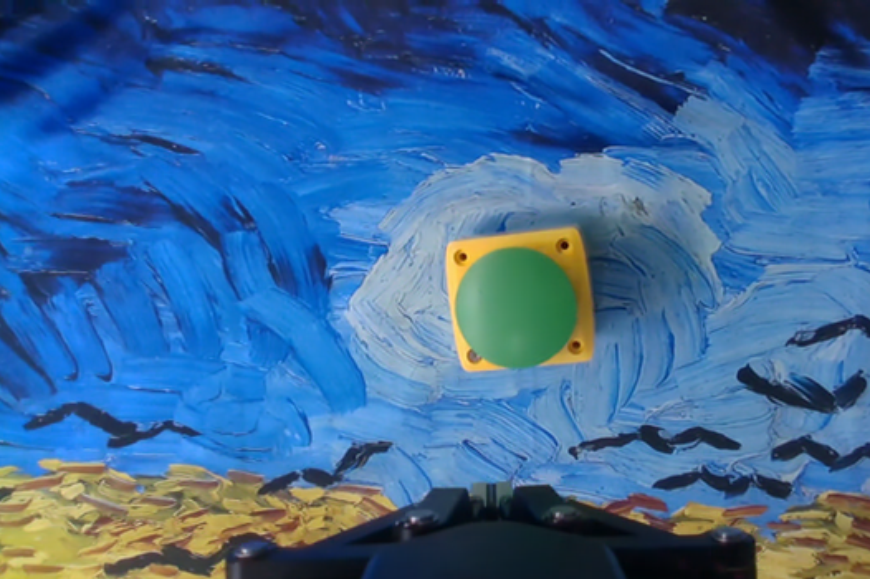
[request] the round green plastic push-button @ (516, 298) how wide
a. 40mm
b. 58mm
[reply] b
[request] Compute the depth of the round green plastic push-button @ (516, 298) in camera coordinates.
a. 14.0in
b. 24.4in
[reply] a
